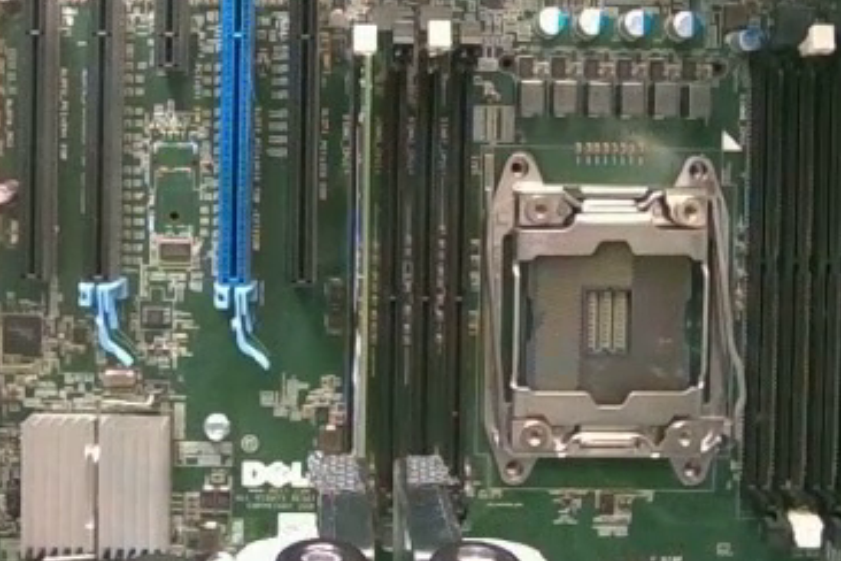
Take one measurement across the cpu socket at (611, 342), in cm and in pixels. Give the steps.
Actual size ~ 8.3 cm
Opposite edges: (610, 455), (614, 186)
Apparent size = sqrt((614 - 610)**2 + (455 - 186)**2) = 269 px
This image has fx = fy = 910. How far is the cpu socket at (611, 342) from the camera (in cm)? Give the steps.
Distance = focal length * actual size / apparent size = 910 * 8.3 / 269 = 28.1 cm
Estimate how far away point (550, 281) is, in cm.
27.9
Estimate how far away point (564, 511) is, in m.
0.283
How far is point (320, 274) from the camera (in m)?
0.282
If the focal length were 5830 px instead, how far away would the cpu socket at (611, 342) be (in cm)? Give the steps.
Distance = focal length * actual size / apparent size = 5830 * 8.3 / 269 = 179.9 cm
